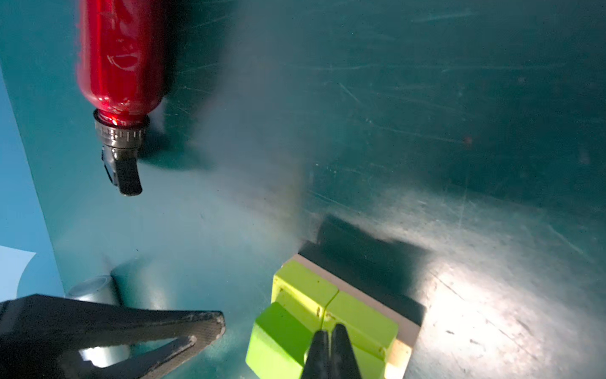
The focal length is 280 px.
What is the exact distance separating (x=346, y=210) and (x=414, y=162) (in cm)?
4.1

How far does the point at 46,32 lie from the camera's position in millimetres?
309

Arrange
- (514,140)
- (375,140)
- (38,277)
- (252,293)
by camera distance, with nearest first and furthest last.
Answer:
(514,140) < (375,140) < (252,293) < (38,277)

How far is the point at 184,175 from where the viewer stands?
0.725 feet

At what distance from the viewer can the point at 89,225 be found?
39.0 cm

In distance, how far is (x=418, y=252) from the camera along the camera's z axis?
0.404 feet

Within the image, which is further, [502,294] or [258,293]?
[258,293]

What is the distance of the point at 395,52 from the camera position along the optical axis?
0.107 meters

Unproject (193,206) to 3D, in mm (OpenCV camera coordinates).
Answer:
(-82, 11, 224)

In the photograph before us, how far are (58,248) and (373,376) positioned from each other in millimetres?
604

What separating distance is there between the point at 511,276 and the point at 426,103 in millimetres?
69

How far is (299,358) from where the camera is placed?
0.402ft

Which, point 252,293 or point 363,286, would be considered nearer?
point 363,286

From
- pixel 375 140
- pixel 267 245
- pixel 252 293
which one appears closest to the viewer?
pixel 375 140

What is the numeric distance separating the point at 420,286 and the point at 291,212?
76 millimetres

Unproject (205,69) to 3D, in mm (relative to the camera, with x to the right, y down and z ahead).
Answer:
(-58, -68, 175)

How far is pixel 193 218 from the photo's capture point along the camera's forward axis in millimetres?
229

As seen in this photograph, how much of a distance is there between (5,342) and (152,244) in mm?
187

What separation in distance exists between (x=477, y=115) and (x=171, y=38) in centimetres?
18.3

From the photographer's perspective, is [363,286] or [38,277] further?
[38,277]

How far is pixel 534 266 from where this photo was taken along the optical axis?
3.85 inches

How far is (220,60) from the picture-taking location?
165 millimetres

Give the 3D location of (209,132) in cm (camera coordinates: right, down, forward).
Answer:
(-6.0, -3.5, 18.9)
